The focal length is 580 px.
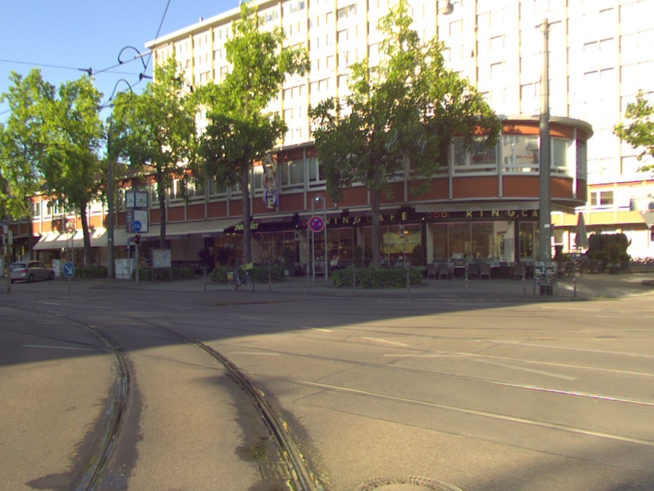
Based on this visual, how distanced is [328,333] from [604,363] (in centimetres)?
497

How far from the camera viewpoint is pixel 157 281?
1399 inches

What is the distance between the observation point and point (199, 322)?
13705 mm

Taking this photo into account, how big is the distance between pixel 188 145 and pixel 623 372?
32030mm

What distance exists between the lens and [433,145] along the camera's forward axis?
2694 centimetres

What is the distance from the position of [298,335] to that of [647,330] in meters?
6.67

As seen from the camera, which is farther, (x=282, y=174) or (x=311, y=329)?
(x=282, y=174)

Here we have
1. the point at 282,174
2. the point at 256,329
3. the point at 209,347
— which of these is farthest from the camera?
the point at 282,174

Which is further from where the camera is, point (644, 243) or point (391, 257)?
point (644, 243)

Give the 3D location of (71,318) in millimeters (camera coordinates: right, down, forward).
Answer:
(-7134, 1963, 15411)

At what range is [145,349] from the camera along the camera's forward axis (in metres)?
9.59

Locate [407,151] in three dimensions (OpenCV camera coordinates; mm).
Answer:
(4202, -4811, 31368)

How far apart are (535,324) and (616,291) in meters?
14.3

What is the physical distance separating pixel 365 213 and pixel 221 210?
38.3 feet

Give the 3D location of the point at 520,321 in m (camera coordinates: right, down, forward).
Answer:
(4.27, 1.66, 13.45)

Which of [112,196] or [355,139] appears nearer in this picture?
[355,139]

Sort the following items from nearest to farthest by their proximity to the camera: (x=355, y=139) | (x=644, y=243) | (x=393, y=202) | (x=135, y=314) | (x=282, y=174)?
(x=135, y=314) < (x=355, y=139) < (x=393, y=202) < (x=282, y=174) < (x=644, y=243)

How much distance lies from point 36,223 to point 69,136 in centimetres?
2421

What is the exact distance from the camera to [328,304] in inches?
773

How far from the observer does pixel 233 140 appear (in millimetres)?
31776

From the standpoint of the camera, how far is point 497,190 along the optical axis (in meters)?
29.9

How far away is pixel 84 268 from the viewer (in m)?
46.7

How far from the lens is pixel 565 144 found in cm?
3197
